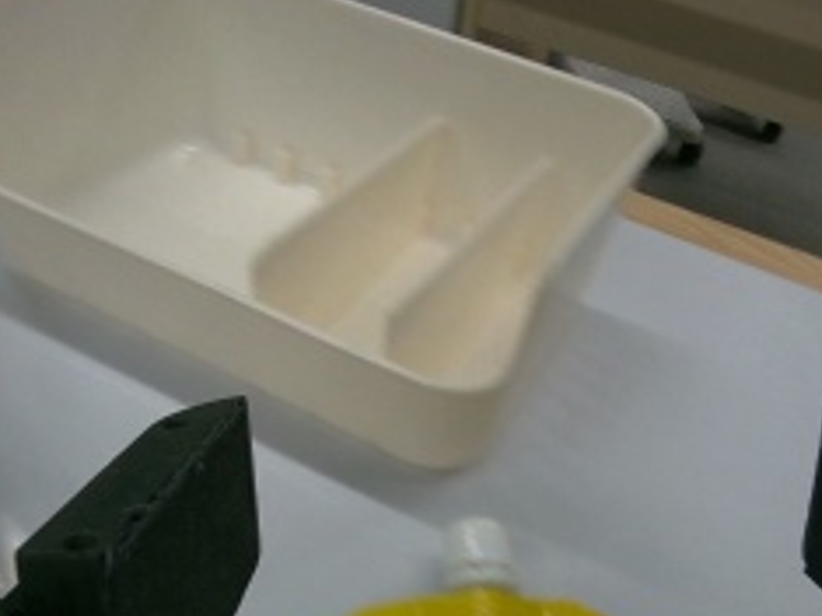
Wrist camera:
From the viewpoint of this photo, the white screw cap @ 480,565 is 8.4 inches away.
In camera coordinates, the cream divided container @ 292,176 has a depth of 14.4 inches.
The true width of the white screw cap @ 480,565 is 0.7 inches.
